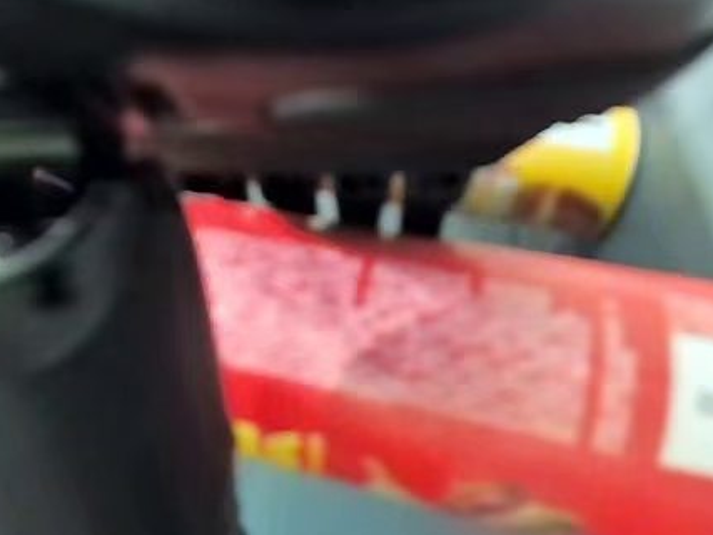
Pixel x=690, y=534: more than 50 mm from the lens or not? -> yes
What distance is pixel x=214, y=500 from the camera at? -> The depth of pixel x=214, y=500 is 79 mm.
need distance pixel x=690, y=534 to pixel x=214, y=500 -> In the real scene, pixel x=690, y=534 and pixel x=214, y=500 are separated by 81 mm, point to point.
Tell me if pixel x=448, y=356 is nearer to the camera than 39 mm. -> no
